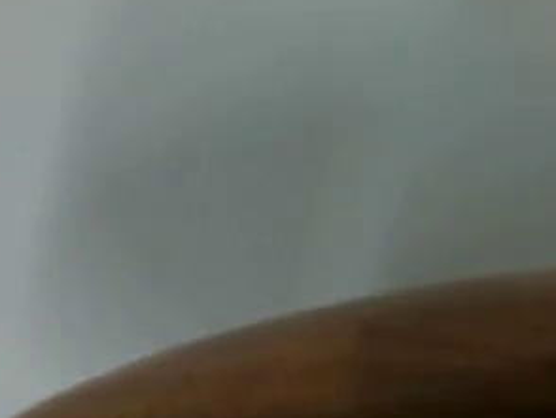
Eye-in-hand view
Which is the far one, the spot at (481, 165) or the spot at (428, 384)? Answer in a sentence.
The spot at (481, 165) is farther.
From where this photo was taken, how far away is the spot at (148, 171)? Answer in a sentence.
That's 17.5 cm.
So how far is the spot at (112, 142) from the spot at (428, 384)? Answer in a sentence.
I get 8.9 cm.
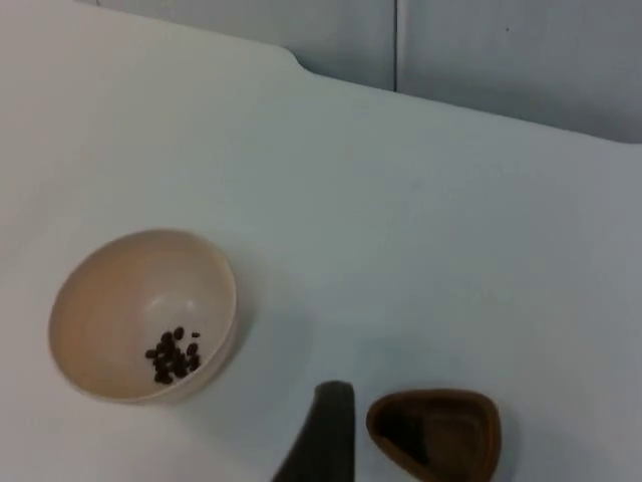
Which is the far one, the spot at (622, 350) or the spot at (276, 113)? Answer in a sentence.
The spot at (276, 113) is farther.
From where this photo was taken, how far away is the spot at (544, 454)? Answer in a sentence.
That's 44.9 cm.
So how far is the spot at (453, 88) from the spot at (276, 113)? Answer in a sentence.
I get 19.2 cm.
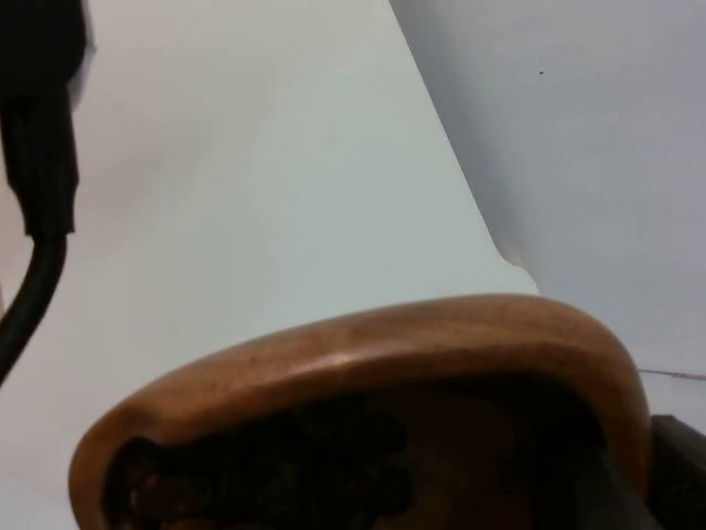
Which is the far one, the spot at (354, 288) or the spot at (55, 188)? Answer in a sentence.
The spot at (354, 288) is farther.
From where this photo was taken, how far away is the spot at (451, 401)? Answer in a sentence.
That's 12.4 cm.
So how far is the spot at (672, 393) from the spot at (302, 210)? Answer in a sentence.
I get 37.2 cm.
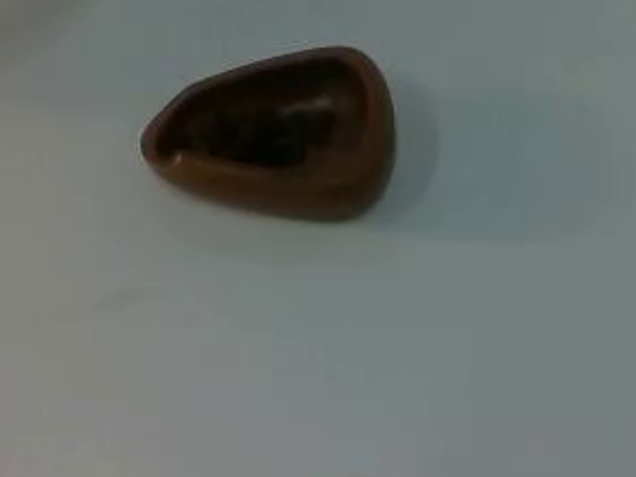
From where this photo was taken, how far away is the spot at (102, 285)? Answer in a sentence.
That's 50.8 cm.
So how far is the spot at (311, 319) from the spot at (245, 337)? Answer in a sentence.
I get 2.3 cm.
